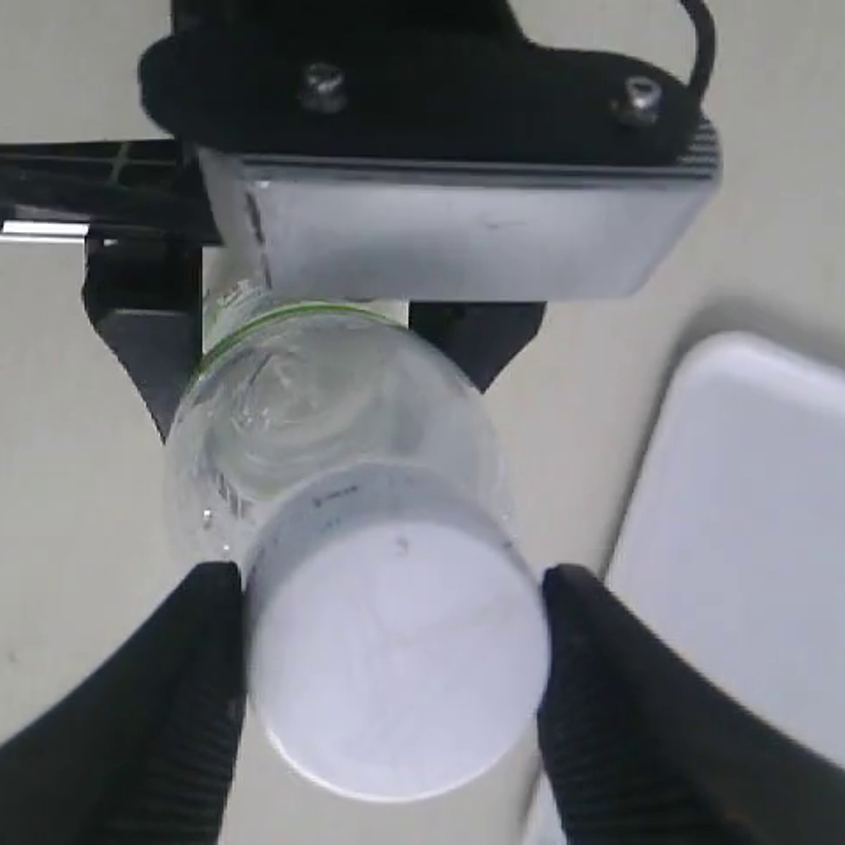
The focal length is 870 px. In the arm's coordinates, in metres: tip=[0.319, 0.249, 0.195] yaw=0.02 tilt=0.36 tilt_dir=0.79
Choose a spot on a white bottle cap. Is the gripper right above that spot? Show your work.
White bottle cap: pixel (398, 638)
Where the gripper would land: (394, 632)
Gap right in the image: about -0.003 m
Gap up in the image: about 0.004 m
Image right, in the arm's axes = (cos(yaw), sin(yaw)) = (cos(0.02), sin(0.02)) = (1.000, 0.020)
Image up, in the arm's axes = (-sin(yaw), cos(yaw)) = (-0.020, 1.000)
Move = gap right * image right + gap up * image up = -0.003 * (1.000, 0.020) + 0.004 * (-0.020, 1.000) = (-0.003, 0.004) m
Goal = tip + move = (0.319, 0.249) + (-0.003, 0.004) = (0.316, 0.253) m
Distance to move = sqrt((-0.003)^2 + 0.004^2) = 0.005 m
Lined up (within 0.02 m)? 0.005 < 0.02, so yes
